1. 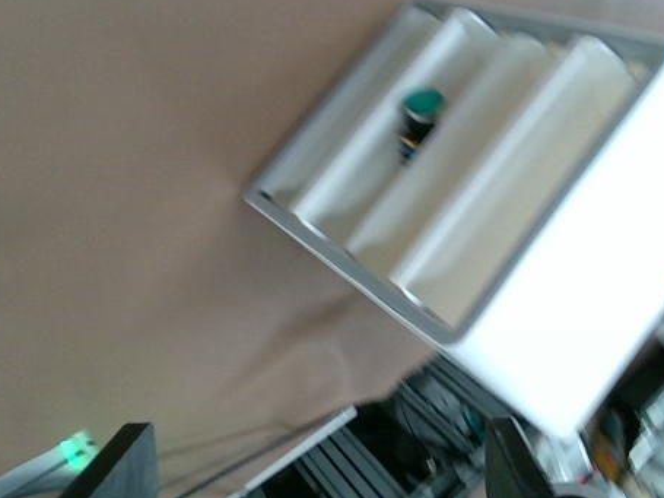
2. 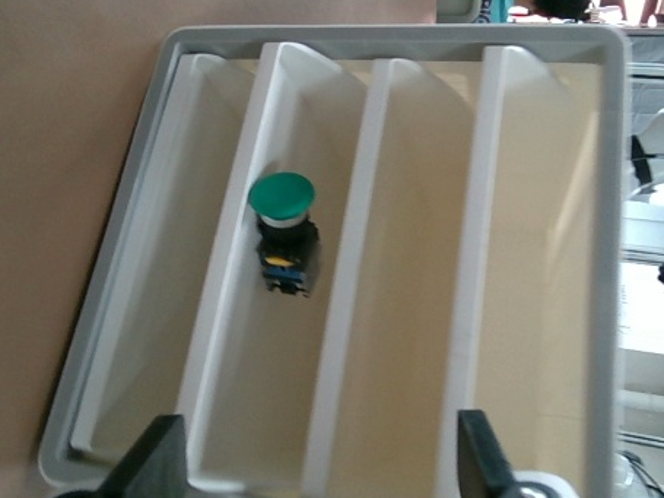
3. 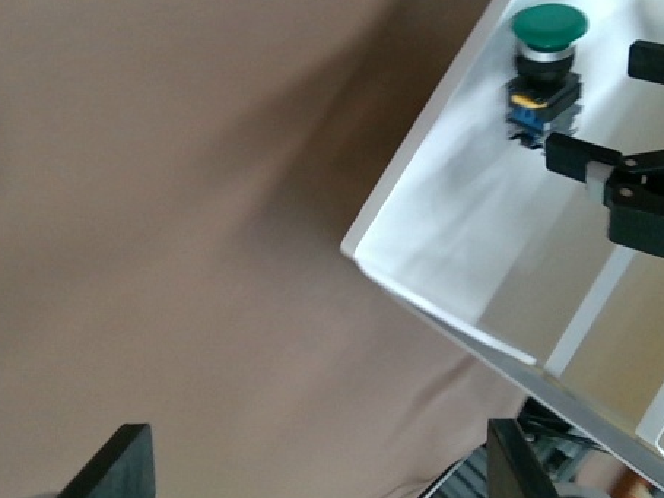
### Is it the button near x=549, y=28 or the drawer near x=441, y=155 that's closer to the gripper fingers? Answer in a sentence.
Checking the button near x=549, y=28 against the drawer near x=441, y=155, the one nearer my gripper is the drawer.

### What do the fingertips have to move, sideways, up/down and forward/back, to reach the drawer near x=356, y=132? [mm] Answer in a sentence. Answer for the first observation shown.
Along the gripper's own axes, the drawer near x=356, y=132 is offset from the fingertips by 8 mm to the right, 111 mm up and 368 mm forward.

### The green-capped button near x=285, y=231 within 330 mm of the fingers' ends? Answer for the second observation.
Yes.

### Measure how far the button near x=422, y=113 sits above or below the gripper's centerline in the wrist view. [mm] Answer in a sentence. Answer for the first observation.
The up/down move of the end effector in its own frame that lines it up with the button near x=422, y=113 is 128 mm up.

